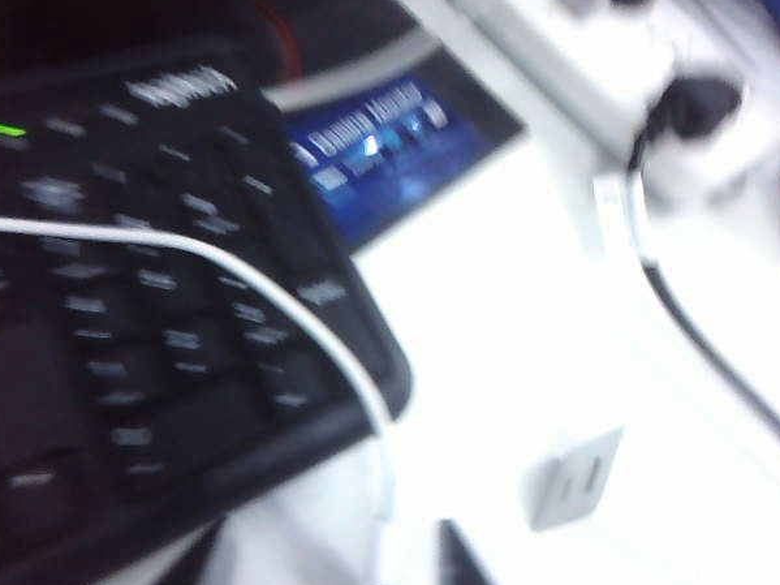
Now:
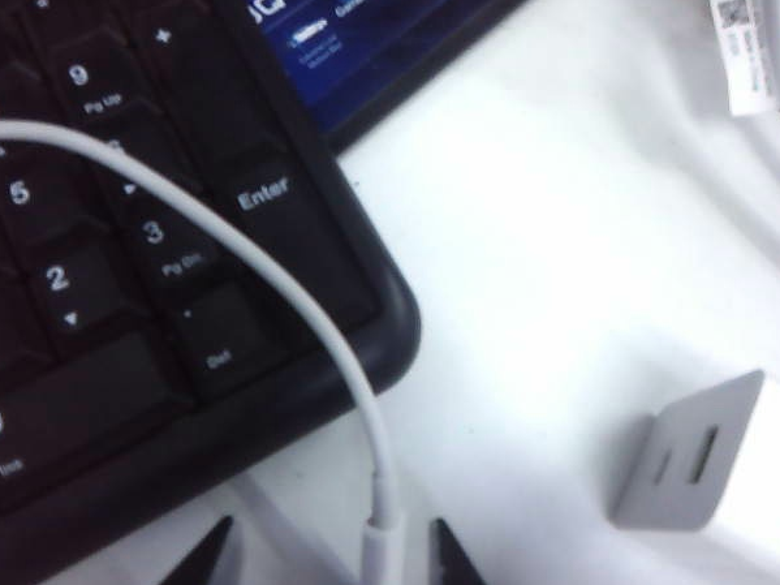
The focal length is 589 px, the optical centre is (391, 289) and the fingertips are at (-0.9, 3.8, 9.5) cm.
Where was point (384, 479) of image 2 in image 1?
[390, 486]
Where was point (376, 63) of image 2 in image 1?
[380, 208]
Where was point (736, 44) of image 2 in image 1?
[609, 216]
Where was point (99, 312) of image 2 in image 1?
[220, 365]
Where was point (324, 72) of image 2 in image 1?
[345, 211]
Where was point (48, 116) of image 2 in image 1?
[181, 230]
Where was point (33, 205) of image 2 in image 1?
[172, 290]
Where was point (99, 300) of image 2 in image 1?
[219, 357]
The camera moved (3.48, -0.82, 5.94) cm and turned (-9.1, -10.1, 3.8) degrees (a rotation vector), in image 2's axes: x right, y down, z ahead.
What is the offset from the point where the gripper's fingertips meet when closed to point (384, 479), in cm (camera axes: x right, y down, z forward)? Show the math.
Same point in image 1: (390, 486)
Lens distortion: small
With the camera's turn undone = (390, 486) rotated by (9.1, 10.1, -3.8) degrees = (503, 385)
Parallax in x = 503 − 384 = 119 px
Pixels from centre = 503 − 391 = 112 px
Depth = (focal length × move right − pixels from centre × move ahead) / parallax = (589 × 3.48 − 112 × 5.94) / 119 = (2049.72 − 665.28) / 119 = 1384.44 / 119 = 11.6 cm
Right of the camera = (x − centre x) × depth / focal length = (384 − 391) × 11.6 / 589 = -0.1 cm
Down from the camera = (y − centre y) × depth / focal length = (479 − 289) × 11.6 / 589 = 3.7 cm
From the fingertips = (right, down, depth) − fingertips = (-0.1, 3.7, 11.6) − (-0.9, 3.8, 9.5) = (0.8, -0.1, 2.1) cm
Between the fingers? no
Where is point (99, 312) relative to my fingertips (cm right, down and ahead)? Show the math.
Same point in image 1: (220, 365)
Lens distortion: small
With the camera's turn undone = (220, 365) rotated by (9.1, 10.1, -3.8) degrees = (331, 277)
Parallax in x = 331 − 99 = 232 px
Pixels from centre = 331 − 391 = -60 px
Depth = (focal length × move right − pixels from centre × move ahead) / parallax = (589 × 3.48 − (-60) × 5.94) / 232 = (2049.72 − (-356.4)) / 232 = 2406.12 / 232 = 10.4 cm
Right of the camera = (x − centre x) × depth / focal length = (99 − 391) × 10.4 / 589 = -5.2 cm
Down from the camera = (y − centre y) × depth / focal length = (312 − 289) × 10.4 / 589 = 0.4 cm
From the fingertips = (right, down, depth) − fingertips = (-5.2, 0.4, 10.4) − (-0.9, 3.8, 9.5) = (-4.3, -3.4, 0.9) cm
Between the fingers? no
